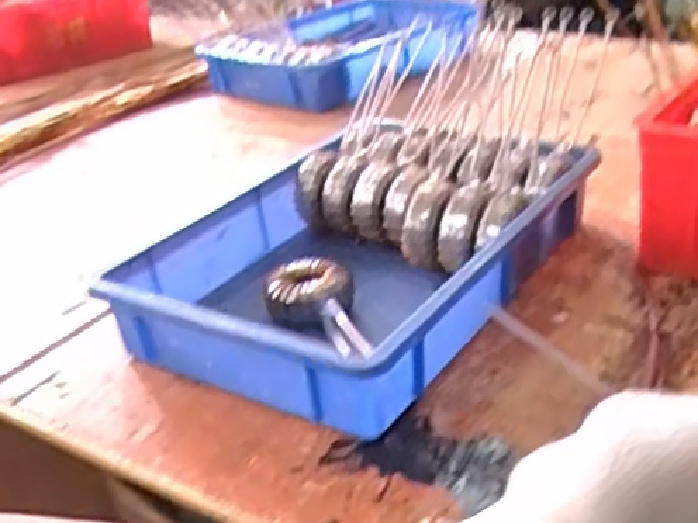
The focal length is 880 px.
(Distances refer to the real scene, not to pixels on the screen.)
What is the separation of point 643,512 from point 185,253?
64.2 cm

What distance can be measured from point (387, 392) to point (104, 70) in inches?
47.05

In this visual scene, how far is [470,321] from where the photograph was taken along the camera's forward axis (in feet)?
2.311

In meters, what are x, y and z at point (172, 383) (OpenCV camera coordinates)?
(-0.145, 0.100, 0.725)

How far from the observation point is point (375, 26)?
155.2 cm

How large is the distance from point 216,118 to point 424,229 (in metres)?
0.627

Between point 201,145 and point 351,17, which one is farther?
point 351,17

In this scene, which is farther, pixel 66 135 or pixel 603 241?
pixel 66 135

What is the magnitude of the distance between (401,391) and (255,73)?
2.826 feet

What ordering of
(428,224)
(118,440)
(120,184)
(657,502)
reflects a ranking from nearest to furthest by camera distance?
(657,502), (118,440), (428,224), (120,184)

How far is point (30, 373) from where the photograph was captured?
30.16 inches

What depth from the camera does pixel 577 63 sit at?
1294 millimetres

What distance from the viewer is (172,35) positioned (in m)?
1.830

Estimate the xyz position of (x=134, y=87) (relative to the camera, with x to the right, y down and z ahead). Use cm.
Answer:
(-36.6, -29.7, 150.6)

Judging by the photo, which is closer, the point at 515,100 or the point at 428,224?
the point at 428,224

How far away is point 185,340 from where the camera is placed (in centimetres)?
68.8

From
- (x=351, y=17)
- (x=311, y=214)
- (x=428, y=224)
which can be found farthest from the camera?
(x=351, y=17)

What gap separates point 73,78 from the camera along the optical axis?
1.643 m

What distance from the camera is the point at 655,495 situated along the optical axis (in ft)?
0.688

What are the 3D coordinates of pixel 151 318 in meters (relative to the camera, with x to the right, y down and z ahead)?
(-0.153, 0.044, 0.683)

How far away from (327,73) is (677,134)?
646 millimetres

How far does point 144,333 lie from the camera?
717 millimetres

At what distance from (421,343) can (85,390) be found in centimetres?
29.2
